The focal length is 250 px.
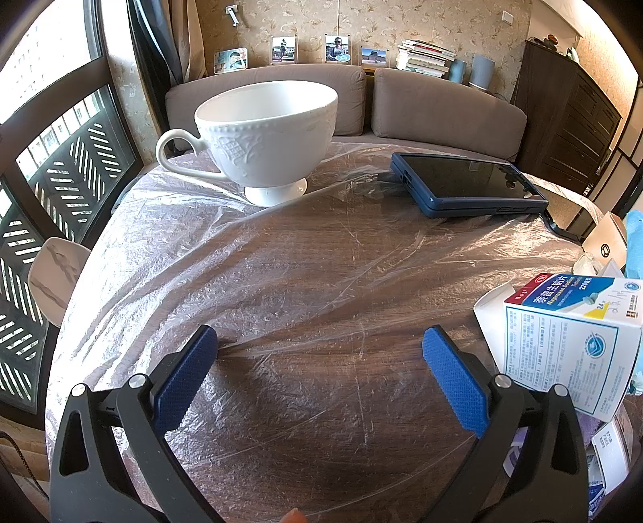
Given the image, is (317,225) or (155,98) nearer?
(317,225)

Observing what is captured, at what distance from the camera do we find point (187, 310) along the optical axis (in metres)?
0.115

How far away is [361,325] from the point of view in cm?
11.4

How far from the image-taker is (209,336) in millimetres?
98

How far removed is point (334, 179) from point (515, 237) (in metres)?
0.153

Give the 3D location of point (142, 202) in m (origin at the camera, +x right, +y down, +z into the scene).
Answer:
(-0.152, -0.051, 0.168)

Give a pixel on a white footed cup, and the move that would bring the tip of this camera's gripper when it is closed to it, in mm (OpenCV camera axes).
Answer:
(265,133), offset (-24, -93, -31)

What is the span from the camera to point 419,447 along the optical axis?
0.078 metres

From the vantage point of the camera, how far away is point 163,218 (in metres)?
0.156

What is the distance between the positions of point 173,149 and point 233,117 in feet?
3.971

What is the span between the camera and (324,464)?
0.077 metres

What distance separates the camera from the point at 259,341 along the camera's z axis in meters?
0.108

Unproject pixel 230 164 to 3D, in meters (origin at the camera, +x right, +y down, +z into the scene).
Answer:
(-0.047, -0.051, 0.117)

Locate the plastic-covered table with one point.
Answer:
(321, 257)

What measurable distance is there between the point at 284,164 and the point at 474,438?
0.168 m

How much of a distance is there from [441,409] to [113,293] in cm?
19.8

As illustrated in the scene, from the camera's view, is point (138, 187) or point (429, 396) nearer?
point (429, 396)

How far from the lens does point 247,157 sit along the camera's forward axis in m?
0.111

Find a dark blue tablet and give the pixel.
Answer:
(466,185)

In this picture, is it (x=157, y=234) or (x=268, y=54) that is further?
(x=268, y=54)
